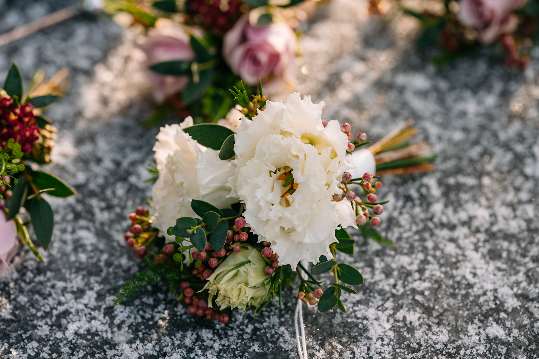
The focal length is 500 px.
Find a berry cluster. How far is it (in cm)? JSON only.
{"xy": [141, 232], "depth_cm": 21.4}
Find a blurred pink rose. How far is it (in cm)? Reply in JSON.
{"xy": [165, 51], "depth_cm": 26.4}
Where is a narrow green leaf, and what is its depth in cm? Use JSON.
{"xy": [41, 220], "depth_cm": 22.1}
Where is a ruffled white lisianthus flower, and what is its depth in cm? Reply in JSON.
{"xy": [309, 172], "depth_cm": 17.5}
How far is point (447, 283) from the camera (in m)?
0.231
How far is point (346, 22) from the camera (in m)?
0.326
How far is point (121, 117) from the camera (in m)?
0.285
